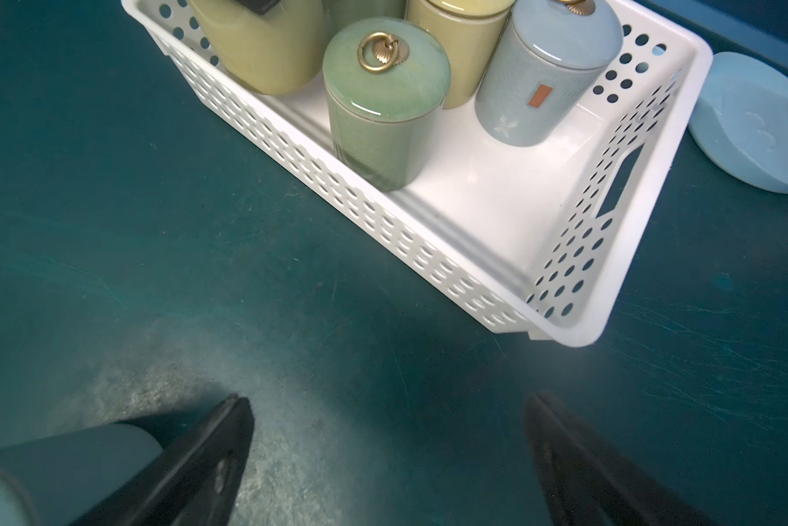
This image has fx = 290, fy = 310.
Out of the green canister @ [387, 64] and the pale blue canister @ [559, 46], which is closer to where the gripper's fingertips are? green canister
The pale blue canister @ [559, 46] won't move. To reach it, does the white basket @ [497, 225] go up or down in the image? up
If the white basket @ [497, 225] is the reference, is the green canister @ [387, 64] farther from the camera or closer? closer
What lateral direction should the gripper take to retreat from the white basket @ [497, 225]? left
